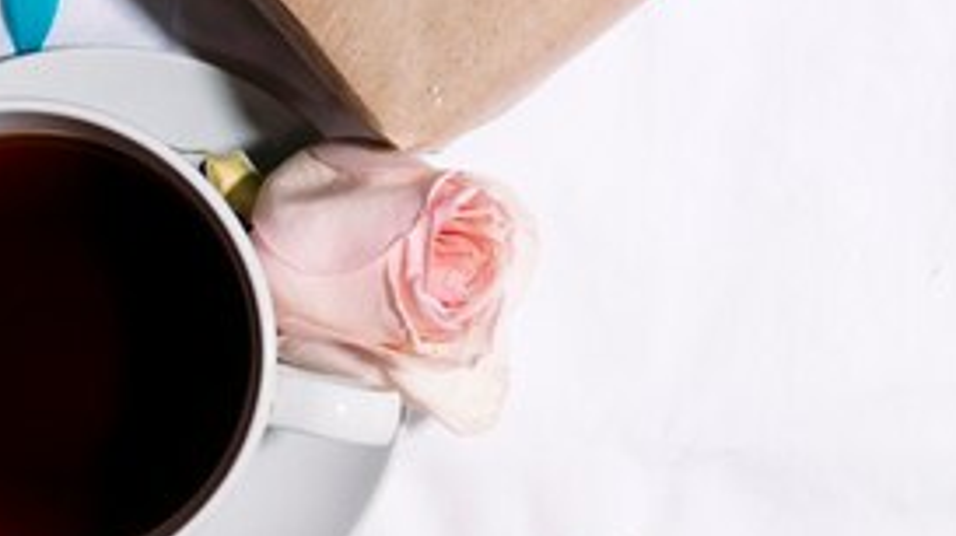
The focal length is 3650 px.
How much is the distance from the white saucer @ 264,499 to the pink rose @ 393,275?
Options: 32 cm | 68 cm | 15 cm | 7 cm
7 cm
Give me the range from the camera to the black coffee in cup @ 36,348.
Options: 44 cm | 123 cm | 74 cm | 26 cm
74 cm
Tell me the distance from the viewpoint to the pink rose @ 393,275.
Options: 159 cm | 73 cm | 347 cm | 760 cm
73 cm
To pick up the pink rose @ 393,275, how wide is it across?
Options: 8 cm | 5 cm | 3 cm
5 cm
